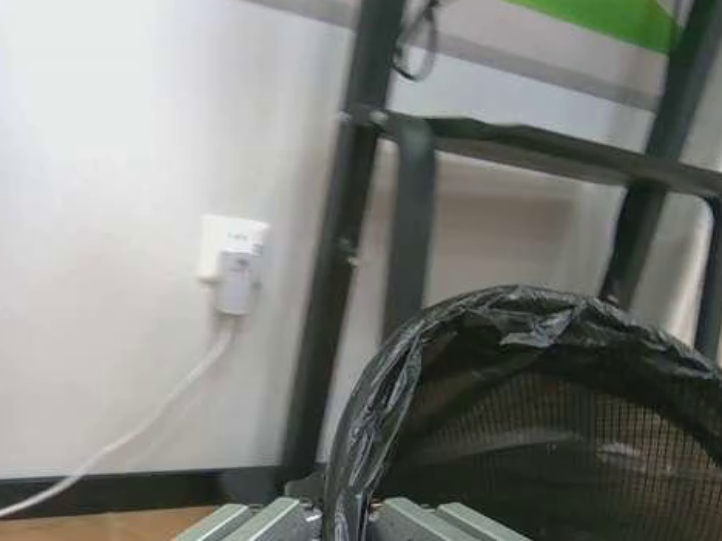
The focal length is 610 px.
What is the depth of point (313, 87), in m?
0.773
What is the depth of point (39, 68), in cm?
65.3
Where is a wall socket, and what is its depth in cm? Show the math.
Location: (226, 235)
Endpoints: (200, 247), (260, 254)
Size in the image = √((260 − 200)² + (254 − 247)²) = 60 px
True size ≈ 7.8 cm
Distance from the camera = focal length × true size / size in the image = 610 × 7.8 / 60 = 79.3 cm
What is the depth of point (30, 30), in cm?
63.8
